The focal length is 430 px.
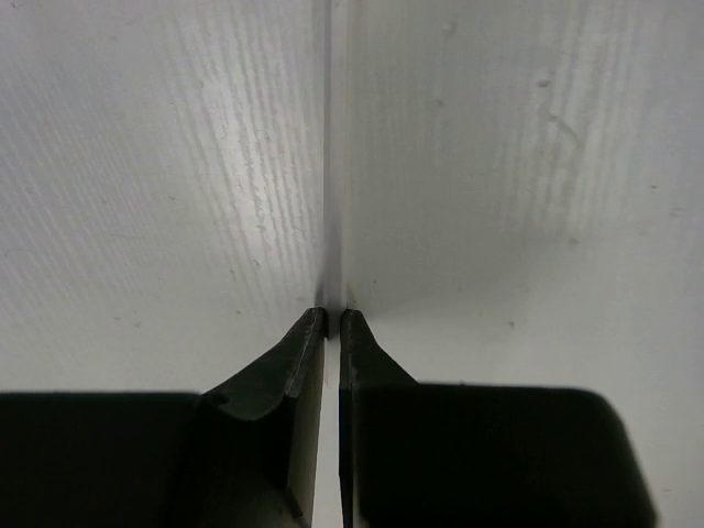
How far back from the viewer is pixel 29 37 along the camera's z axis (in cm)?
11.2

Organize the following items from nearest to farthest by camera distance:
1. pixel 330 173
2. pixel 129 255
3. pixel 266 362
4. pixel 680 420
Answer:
1. pixel 266 362
2. pixel 330 173
3. pixel 129 255
4. pixel 680 420

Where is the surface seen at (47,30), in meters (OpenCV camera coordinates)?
(-0.078, -0.063, 0.111)

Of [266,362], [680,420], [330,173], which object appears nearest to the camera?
[266,362]

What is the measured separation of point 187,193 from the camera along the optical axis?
13.4 cm

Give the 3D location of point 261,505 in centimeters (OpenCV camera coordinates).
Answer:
(-1.3, 3.5, 6.4)

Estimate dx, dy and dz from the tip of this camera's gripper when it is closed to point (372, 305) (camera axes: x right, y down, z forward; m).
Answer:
(0.014, -0.005, 0.003)

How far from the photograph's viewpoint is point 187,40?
0.109m

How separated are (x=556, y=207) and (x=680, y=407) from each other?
0.363ft

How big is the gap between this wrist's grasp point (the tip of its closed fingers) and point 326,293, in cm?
1.0

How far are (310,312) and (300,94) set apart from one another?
68mm

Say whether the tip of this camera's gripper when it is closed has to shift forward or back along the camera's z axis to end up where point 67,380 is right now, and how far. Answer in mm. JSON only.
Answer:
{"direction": "forward", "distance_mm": 42}

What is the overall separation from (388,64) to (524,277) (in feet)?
0.261

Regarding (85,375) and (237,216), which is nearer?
(237,216)

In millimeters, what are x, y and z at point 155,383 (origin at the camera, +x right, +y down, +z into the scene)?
(-84, 49, 187)

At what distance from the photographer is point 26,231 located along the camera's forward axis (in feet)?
0.484

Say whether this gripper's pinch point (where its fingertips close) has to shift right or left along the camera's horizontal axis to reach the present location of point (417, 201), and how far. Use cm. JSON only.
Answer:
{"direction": "right", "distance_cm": 2.6}

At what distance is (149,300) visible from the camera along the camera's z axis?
0.527 feet

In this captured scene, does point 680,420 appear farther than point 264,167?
Yes

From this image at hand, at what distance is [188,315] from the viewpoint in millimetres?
163

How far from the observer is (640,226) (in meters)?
0.127

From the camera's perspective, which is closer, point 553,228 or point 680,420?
point 553,228

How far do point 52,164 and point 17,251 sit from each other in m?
0.043

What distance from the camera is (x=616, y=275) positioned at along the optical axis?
0.138 m

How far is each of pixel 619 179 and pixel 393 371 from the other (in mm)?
87

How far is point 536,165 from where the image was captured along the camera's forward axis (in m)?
0.120
